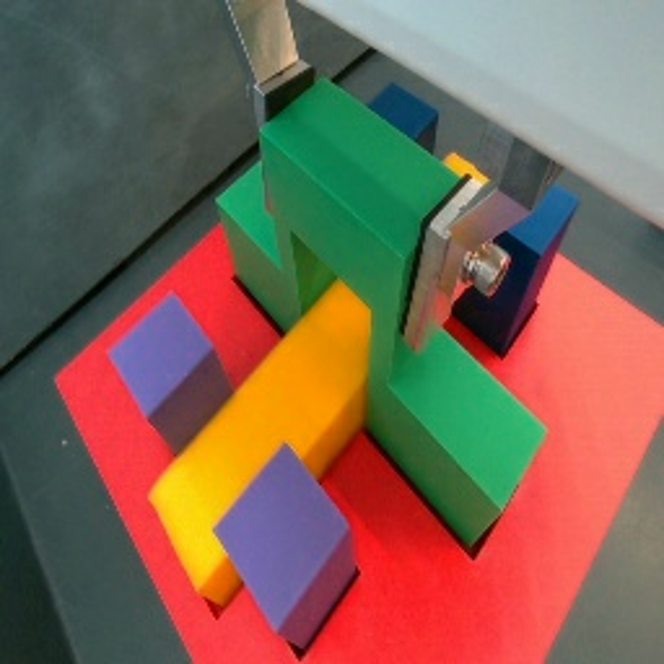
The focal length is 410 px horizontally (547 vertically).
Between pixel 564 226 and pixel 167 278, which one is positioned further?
pixel 167 278

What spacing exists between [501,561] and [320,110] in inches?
5.84

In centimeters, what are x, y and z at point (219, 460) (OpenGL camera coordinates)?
(-4.1, -3.7, -16.0)

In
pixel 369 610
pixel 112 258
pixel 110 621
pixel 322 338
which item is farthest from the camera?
pixel 112 258

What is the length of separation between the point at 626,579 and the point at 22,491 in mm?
343

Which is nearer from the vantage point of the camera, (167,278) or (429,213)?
(429,213)

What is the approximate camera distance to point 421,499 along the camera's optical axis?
0.193 m

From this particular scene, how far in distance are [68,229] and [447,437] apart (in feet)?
0.956

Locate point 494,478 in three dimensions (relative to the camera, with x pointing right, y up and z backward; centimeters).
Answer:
(6.0, -3.8, -14.4)

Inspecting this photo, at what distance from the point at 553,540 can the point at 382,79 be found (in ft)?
1.123

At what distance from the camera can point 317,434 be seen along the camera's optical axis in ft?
0.530

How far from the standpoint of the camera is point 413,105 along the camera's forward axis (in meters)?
0.197

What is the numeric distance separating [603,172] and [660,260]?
290 mm

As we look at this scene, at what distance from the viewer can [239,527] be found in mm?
123

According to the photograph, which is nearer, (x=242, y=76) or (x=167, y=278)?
(x=167, y=278)

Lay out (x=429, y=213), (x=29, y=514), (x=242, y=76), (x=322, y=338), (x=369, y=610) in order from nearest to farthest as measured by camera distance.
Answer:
1. (x=429, y=213)
2. (x=369, y=610)
3. (x=322, y=338)
4. (x=29, y=514)
5. (x=242, y=76)

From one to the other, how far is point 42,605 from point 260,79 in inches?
9.07

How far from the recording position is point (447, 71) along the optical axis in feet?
0.234

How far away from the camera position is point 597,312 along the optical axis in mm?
204

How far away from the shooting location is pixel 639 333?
7.75 inches

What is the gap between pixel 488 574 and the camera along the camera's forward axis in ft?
0.526

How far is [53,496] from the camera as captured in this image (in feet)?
0.810

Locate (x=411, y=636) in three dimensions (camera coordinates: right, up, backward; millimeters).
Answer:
(33, -86, -154)
